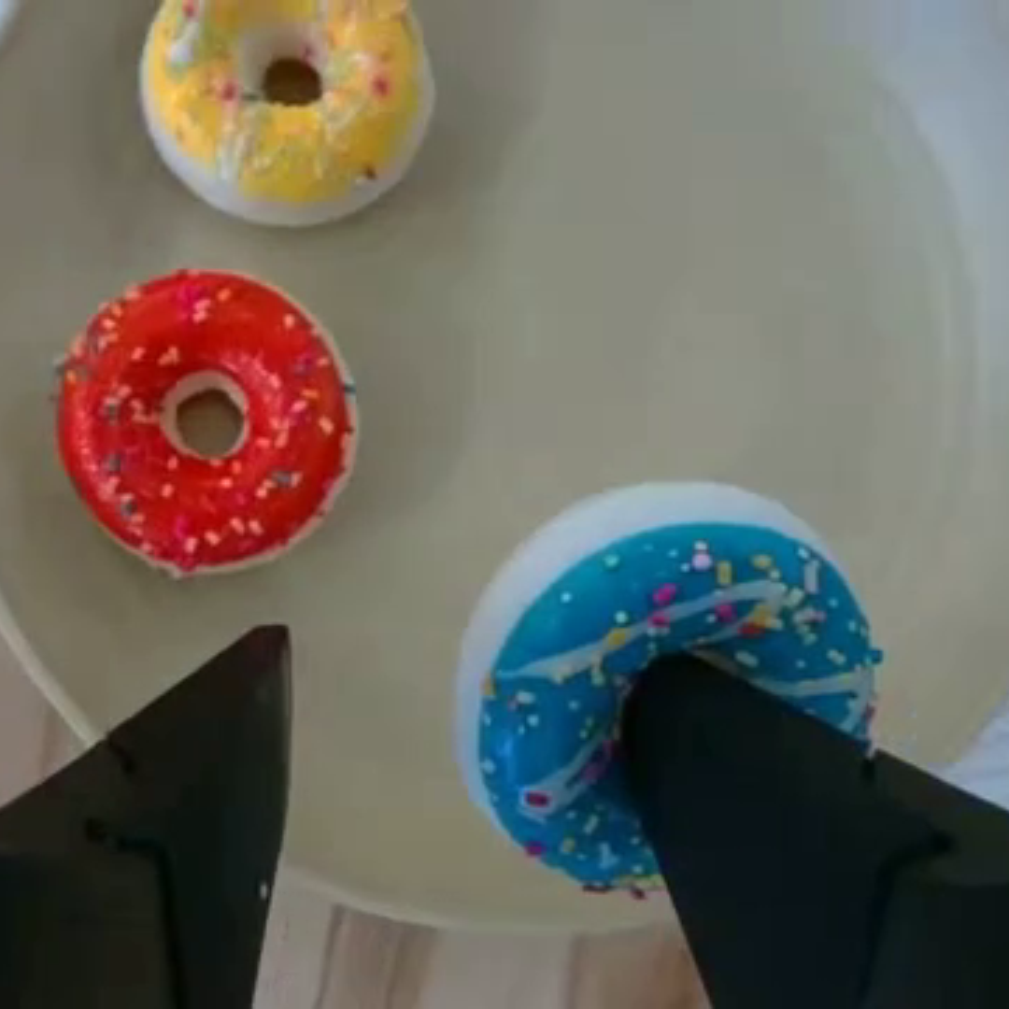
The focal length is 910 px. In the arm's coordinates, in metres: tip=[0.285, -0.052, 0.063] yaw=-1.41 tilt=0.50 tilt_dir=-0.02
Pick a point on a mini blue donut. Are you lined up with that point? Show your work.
Mini blue donut: pixel (584, 612)
Spot straight below the gripper: (470, 673)
Gap right in the picture ~ 0.008 m
Gap up in the picture ~ 0.006 m
Picture right, in the arm's axes = (cos(yaw), sin(yaw)) = (cos(-1.41), sin(-1.41)) = (0.160, -0.987)
Picture up, in the arm's axes = (-sin(yaw), cos(yaw)) = (0.987, 0.160)
Move = gap right * picture right + gap up * picture up = 0.008 * (0.160, -0.987) + 0.006 * (0.987, 0.160) = (0.007, -0.007) m
Goal = tip + move = (0.285, -0.052) + (0.007, -0.007) = (0.292, -0.059) m
Length of the move = sqrt(0.007**2 + (-0.007)**2) = 0.010 m
Lined up (within 0.02 m)? 0.010 < 0.02, so yes
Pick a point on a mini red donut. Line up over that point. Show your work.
Mini red donut: pixel (206, 421)
Spot straight below the gripper: (470, 673)
Gap right in the picture ~ -0.037 m
Gap up in the picture ~ 0.040 m
Picture right, in the arm's axes = (cos(yaw), sin(yaw)) = (cos(-1.41), sin(-1.41)) = (0.160, -0.987)
Picture up, in the arm's axes = (-sin(yaw), cos(yaw)) = (0.987, 0.160)
Move = gap right * picture right + gap up * picture up = -0.037 * (0.160, -0.987) + 0.040 * (0.987, 0.160) = (0.034, 0.043) m
Goal = tip + move = (0.285, -0.052) + (0.034, 0.043) = (0.319, -0.009) m
Length of the move = sqrt(0.034**2 + 0.043**2) = 0.055 m
Lined up before moving (within 0.02 m)? 0.055 >= 0.02, so no
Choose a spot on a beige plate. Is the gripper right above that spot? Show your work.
Beige plate: pixel (828, 281)
Spot straight below the gripper: (470, 673)
Gap right in the picture ~ 0.081 m
Gap up in the picture ~ 0.072 m
Picture right, in the arm's axes = (cos(yaw), sin(yaw)) = (cos(-1.41), sin(-1.41)) = (0.160, -0.987)
Picture up, in the arm's axes = (-sin(yaw), cos(yaw)) = (0.987, 0.160)
Move = gap right * picture right + gap up * picture up = 0.081 * (0.160, -0.987) + 0.072 * (0.987, 0.160) = (0.084, -0.068) m
Goal = tip + move = (0.285, -0.052) + (0.084, -0.068) = (0.369, -0.120) m
Length of the move = sqrt(0.084**2 + (-0.068)**2) = 0.108 m
Lined up (within 0.02 m)? 0.108 >= 0.02, so no
